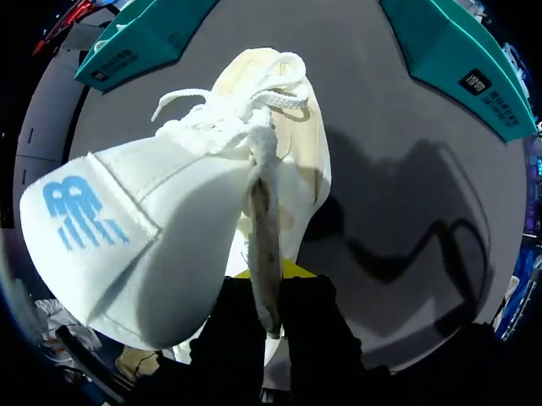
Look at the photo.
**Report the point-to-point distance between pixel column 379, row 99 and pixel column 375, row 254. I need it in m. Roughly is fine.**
0.20 m.

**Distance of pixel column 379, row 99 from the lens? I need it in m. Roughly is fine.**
0.18 m.

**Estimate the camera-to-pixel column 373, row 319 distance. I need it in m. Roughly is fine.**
0.18 m.

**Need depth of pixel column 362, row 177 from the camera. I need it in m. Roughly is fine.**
0.19 m.

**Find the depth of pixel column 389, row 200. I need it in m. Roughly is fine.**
0.18 m.

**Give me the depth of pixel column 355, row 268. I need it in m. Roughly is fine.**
0.19 m.

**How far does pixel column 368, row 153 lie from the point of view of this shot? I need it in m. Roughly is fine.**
0.19 m.

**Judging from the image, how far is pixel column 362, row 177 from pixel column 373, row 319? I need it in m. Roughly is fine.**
0.20 m.

